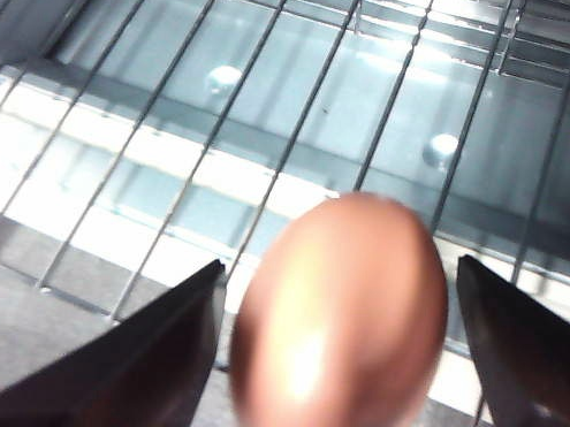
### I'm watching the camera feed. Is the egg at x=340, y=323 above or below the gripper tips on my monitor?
below

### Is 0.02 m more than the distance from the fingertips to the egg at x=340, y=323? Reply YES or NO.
NO

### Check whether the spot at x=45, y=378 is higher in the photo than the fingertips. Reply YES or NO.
NO

